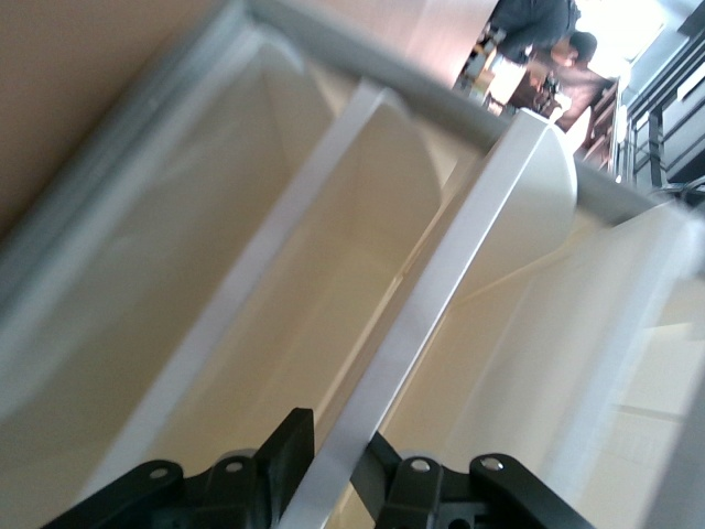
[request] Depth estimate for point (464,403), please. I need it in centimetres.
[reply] 24 cm.
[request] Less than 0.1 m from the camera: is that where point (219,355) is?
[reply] No.
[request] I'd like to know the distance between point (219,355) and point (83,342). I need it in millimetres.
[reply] 76 mm.
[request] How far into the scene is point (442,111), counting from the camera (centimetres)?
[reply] 19 cm.
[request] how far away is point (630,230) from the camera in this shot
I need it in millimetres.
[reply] 182 mm.
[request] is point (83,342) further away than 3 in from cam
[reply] Yes.
